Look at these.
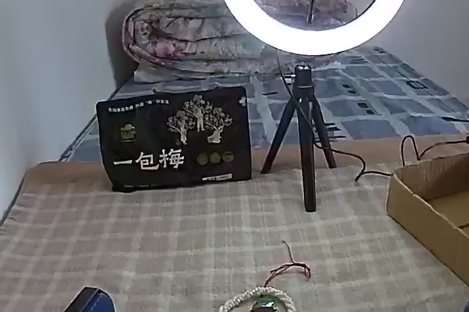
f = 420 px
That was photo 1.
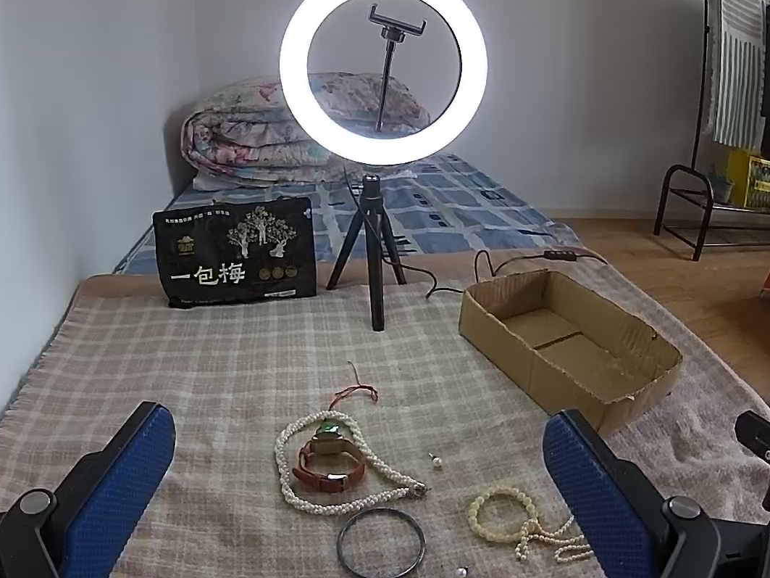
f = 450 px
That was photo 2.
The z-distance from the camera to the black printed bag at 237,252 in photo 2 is 24.8 inches.
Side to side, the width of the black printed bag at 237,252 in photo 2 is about 5.7 inches.
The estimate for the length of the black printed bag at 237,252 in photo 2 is 9.3 inches.
